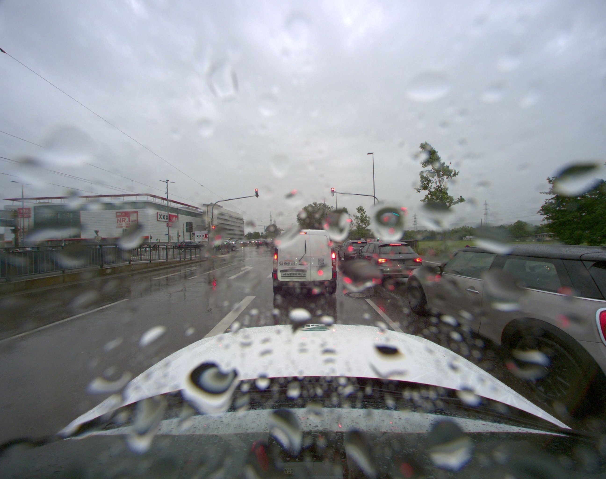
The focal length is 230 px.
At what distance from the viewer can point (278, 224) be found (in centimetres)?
597

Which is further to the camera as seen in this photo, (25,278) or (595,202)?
(595,202)

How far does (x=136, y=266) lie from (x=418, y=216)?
2218 cm

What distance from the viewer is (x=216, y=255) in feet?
73.7

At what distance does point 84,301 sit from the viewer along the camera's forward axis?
847cm

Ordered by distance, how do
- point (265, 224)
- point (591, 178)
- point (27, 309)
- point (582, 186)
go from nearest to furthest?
point (265, 224) → point (27, 309) → point (591, 178) → point (582, 186)

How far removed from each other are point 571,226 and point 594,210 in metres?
6.01

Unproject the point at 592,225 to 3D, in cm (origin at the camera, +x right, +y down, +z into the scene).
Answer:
(3401, -150, 2707)

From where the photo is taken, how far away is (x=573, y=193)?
98.8ft

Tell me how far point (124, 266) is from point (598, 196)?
46.6 meters

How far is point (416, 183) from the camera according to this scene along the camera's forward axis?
1719 cm

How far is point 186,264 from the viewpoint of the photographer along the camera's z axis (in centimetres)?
1434

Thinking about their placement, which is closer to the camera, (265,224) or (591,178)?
(265,224)

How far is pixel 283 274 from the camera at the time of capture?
19.1ft

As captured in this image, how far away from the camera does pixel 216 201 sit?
22.9 m

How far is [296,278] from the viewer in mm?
5834

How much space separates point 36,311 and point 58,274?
116cm

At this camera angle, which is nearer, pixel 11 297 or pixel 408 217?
pixel 11 297

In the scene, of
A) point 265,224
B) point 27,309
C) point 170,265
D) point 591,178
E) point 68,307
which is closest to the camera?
point 265,224

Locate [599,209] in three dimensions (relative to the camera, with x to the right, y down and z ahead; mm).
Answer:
(32638, -3117, 25301)

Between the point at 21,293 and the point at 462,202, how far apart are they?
67.3 ft

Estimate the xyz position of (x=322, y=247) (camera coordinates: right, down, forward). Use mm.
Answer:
(388, 236, 5930)

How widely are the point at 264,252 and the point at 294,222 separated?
1.10 m
